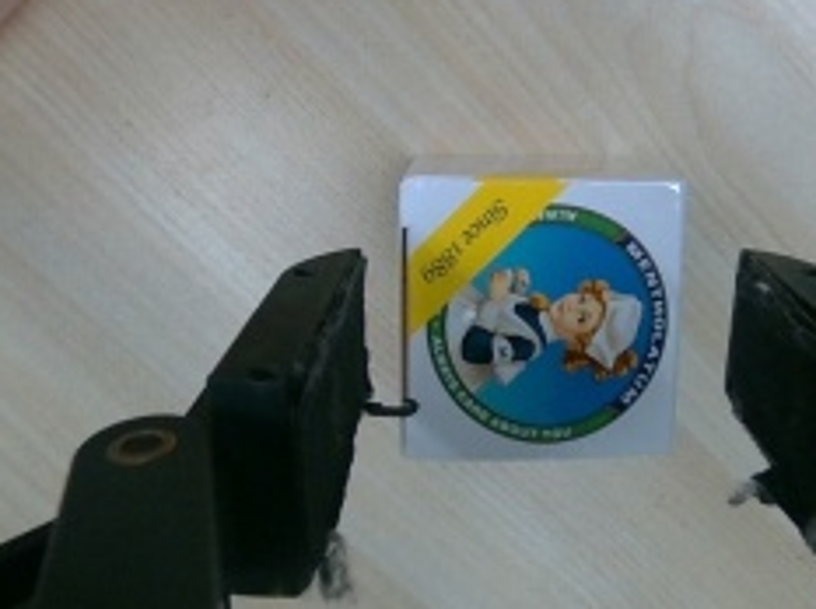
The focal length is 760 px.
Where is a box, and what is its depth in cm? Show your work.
Pixel: (541, 250)
Edge pixels: (542, 173), (542, 456)
Span in pixels = 456 − 173 = 283 px
Real span ≈ 4.5 cm
Depth = focal length × real span ÷ span in pixels = 760 × 4.5 ÷ 283 = 12.1 cm
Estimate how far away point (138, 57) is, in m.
0.168
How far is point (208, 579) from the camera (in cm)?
5.3
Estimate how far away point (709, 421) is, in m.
0.191
